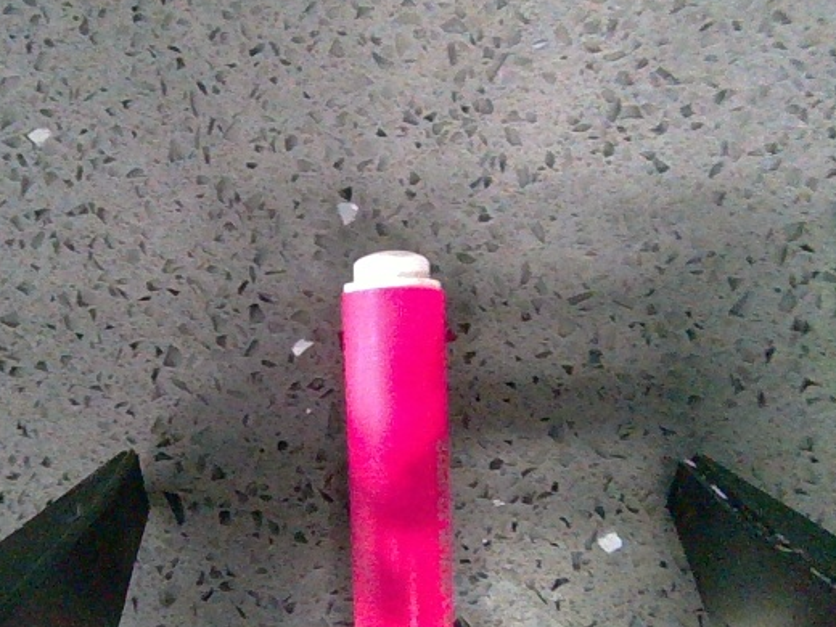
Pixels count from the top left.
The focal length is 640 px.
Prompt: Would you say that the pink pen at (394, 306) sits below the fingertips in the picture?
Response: no

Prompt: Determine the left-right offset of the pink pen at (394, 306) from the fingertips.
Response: 1 mm left

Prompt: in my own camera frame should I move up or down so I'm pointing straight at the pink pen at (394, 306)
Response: up

